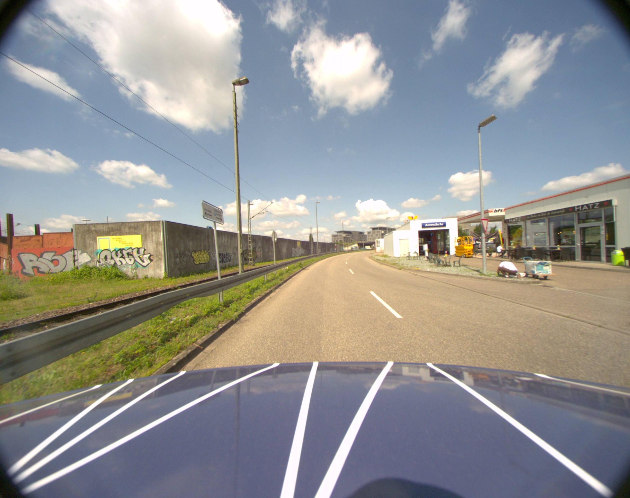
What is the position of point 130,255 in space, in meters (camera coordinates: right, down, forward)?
(-12.55, 0.27, 14.97)

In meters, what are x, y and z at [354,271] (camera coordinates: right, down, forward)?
(2.57, 1.39, 15.02)

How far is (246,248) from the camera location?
2857cm

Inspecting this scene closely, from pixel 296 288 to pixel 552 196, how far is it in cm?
1820

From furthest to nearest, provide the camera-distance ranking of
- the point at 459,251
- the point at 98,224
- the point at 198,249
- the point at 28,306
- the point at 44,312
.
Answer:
1. the point at 459,251
2. the point at 198,249
3. the point at 98,224
4. the point at 28,306
5. the point at 44,312

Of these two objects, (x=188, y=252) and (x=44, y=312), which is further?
(x=188, y=252)

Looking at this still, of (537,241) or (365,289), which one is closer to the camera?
(365,289)

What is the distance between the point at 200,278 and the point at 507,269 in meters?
17.5

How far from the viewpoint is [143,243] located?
15025mm

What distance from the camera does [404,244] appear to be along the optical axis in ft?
91.3

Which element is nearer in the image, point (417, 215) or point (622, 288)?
point (622, 288)

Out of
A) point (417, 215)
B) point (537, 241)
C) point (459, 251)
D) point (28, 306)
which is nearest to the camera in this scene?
point (28, 306)

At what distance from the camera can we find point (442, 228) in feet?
104

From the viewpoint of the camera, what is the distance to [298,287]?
991 cm

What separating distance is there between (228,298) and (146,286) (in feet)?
30.3

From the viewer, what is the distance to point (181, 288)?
1109 centimetres

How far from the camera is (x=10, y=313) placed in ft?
24.4

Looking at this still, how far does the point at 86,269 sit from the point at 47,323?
11707 millimetres

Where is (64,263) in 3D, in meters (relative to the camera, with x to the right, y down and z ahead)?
(-17.24, 0.83, 15.12)

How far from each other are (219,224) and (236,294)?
10.6ft

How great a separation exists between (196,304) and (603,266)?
18.4m

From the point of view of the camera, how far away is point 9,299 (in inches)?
350

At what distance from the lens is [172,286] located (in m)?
12.5
